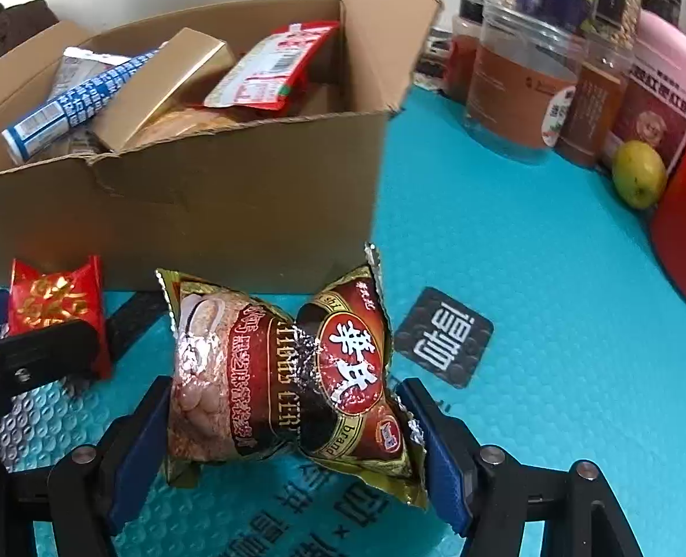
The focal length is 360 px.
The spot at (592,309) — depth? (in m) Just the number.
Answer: 0.164
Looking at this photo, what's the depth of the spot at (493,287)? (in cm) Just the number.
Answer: 16.8
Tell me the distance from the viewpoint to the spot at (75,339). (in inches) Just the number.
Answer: 3.8
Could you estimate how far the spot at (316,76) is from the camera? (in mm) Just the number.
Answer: 287
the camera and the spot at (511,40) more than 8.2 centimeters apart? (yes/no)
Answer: Yes
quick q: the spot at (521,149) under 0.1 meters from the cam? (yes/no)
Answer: No
